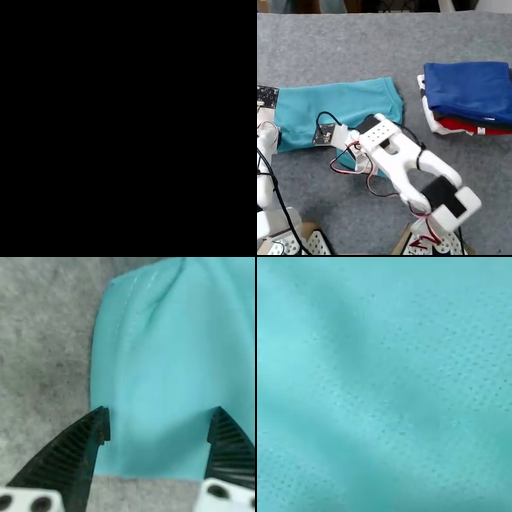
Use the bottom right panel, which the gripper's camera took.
The teal shirt at (432, 338) has a depth from the camera of 128 millimeters.
Looking through the camera, pixel (466, 502) is about 120 millimeters away.
Seen from the camera, pixel (332, 469) lies at a depth of 126 millimeters.
Pixel (380, 284) appears at a camera distance of 132 millimeters.
The scene depth at pixel (343, 435) is 126 millimeters.
